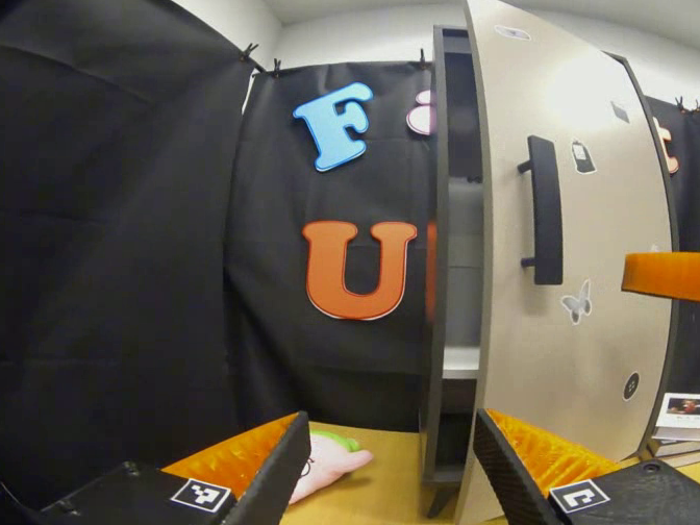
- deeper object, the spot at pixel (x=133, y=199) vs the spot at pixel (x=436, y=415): The spot at pixel (x=133, y=199).
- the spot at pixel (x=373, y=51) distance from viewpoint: 48.6 in.
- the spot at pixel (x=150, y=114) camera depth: 28.5 in.
